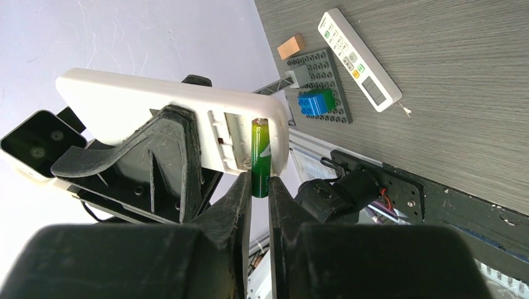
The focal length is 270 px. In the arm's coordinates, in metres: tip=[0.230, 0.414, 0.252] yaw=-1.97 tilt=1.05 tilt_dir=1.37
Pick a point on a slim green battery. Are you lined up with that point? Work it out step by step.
Slim green battery: at (261, 154)
Where the gripper would land if it went straight down: (523, 41)
Gap right in the image: about -0.001 m
Gap up in the image: about 0.026 m, ignoring height (the point only appears below the landing spot because of the viewpoint)
Image right, in the arm's axes = (cos(yaw), sin(yaw)) = (cos(-1.97), sin(-1.97)) = (-0.389, -0.921)
Image up, in the arm's axes = (-sin(yaw), cos(yaw)) = (0.921, -0.389)
Move = gap right * image right + gap up * image up = -0.001 * (-0.389, -0.921) + 0.026 * (0.921, -0.389) = (0.024, -0.009) m
Goal = tip + move = (0.230, 0.414) + (0.024, -0.009) = (0.254, 0.405) m
Length of the move = sqrt(0.024^2 + (-0.009)^2) = 0.026 m
Lined up (within 0.02 m)? 0.026 >= 0.02, so no
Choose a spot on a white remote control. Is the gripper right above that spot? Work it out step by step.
White remote control: at (377, 85)
Where the gripper would land if it went straight down: (523, 41)
Gap right in the image: about -0.081 m
Gap up in the image: about -0.112 m
Image right, in the arm's axes = (cos(yaw), sin(yaw)) = (cos(-1.97), sin(-1.97)) = (-0.389, -0.921)
Image up, in the arm's axes = (-sin(yaw), cos(yaw)) = (0.921, -0.389)
Move = gap right * image right + gap up * image up = -0.081 * (-0.389, -0.921) + (-0.112) * (0.921, -0.389) = (-0.072, 0.118) m
Goal = tip + move = (0.230, 0.414) + (-0.072, 0.118) = (0.158, 0.532) m
Length of the move = sqrt((-0.072)^2 + 0.118^2) = 0.138 m
Lined up (within 0.02 m)? 0.138 >= 0.02, so no
